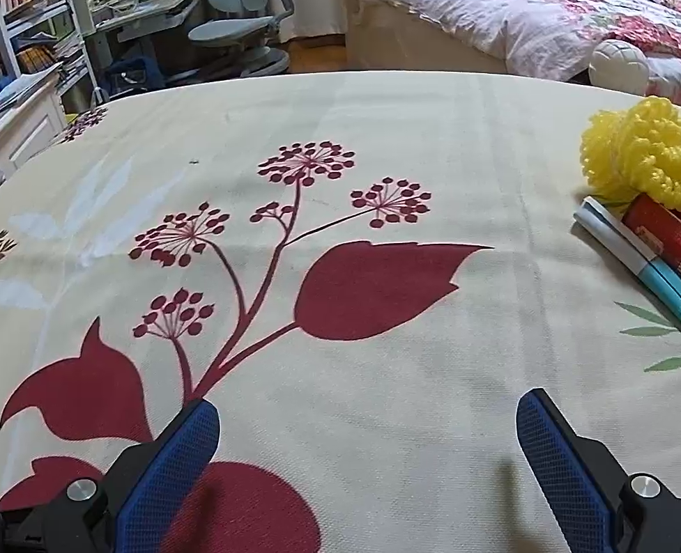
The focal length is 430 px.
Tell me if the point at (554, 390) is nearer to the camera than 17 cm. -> yes
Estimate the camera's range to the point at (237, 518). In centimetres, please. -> Measured from the camera, the point at (237, 518) is 11.3 cm away.
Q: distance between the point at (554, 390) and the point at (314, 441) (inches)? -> The direct distance between the point at (554, 390) and the point at (314, 441) works out to 3.3 in.
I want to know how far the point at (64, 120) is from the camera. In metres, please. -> Measured from the camera, the point at (64, 120) is 1.048 m away.
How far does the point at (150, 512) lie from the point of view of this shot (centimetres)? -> The camera is separated from the point at (150, 512) by 7.5 cm.
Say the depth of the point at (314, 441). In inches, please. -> The point at (314, 441) has a depth from the camera of 5.1 in.
